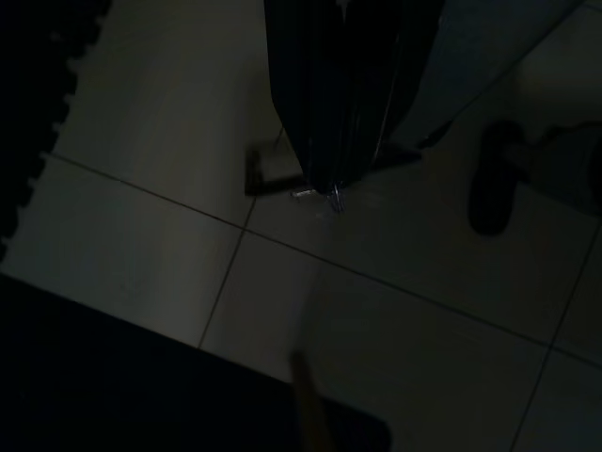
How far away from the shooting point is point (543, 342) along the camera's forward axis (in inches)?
26.16

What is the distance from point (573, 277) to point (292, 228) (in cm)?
50.6

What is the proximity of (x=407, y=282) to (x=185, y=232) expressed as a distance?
0.404 metres

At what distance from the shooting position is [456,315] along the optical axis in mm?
664

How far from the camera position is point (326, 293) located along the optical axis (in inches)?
26.36

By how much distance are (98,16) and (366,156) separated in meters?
0.764

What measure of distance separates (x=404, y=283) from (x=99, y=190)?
1.874 ft

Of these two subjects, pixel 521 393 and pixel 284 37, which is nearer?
pixel 284 37

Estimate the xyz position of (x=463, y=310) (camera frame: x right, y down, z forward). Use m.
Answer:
(0.289, 0.139, 0.665)

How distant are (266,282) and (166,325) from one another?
19.9cm

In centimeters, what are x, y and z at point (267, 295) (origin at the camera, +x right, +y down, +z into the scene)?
(-6.1, 11.3, 67.2)

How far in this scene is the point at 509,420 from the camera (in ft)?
2.220

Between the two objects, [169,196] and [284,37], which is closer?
[284,37]

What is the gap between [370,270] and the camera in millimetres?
667

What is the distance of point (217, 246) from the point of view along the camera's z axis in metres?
0.657

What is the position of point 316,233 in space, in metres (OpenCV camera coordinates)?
(0.026, 0.001, 0.666)

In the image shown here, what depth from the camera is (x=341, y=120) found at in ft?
0.257

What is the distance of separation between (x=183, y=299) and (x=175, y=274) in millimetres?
48

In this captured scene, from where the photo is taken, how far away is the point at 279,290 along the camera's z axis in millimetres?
671

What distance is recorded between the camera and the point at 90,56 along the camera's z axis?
653mm

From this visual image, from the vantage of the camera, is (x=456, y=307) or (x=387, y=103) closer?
(x=387, y=103)
